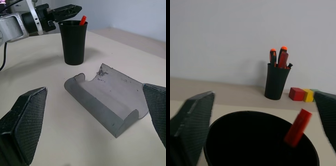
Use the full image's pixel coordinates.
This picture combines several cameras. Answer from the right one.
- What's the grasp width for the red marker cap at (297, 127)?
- Close to 1.2 centimetres.
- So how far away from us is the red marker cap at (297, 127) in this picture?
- That's 12.9 centimetres.
